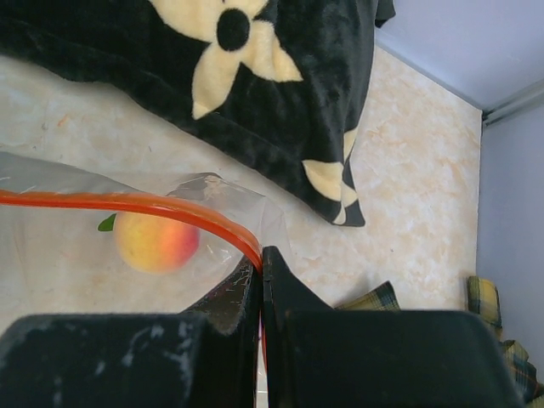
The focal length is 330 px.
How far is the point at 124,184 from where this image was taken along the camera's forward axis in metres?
0.355

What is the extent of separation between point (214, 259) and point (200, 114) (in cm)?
15.0

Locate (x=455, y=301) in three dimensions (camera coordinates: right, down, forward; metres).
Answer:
(0.279, 0.144, 0.502)

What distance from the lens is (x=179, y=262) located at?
328 mm

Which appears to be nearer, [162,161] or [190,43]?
[190,43]

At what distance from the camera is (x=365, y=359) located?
0.104 ft

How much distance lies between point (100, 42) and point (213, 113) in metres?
0.115

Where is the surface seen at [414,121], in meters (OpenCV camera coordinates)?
(0.243, -0.146, 0.564)

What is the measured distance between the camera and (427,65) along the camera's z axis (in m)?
0.619

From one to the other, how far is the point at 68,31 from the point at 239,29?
0.147 m

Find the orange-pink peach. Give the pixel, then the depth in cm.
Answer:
(155, 240), 29.3 cm

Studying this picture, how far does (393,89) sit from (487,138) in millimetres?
242

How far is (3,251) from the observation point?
0.305 m

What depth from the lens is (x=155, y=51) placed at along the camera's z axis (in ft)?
0.961

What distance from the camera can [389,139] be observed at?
53.1 centimetres

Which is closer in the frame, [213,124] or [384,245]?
[213,124]

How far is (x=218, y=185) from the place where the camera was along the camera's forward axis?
395mm

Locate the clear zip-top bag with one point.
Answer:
(77,256)

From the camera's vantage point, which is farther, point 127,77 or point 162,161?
point 162,161
